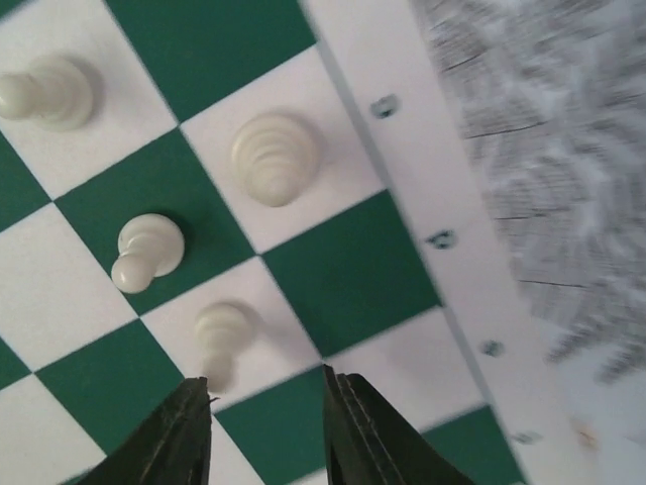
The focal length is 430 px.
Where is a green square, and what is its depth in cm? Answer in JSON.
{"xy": [346, 270], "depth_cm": 11.4}
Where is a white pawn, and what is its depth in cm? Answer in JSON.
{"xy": [43, 95], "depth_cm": 8.3}
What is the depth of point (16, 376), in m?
0.123
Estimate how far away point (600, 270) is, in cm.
11.6
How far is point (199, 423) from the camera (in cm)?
8.2
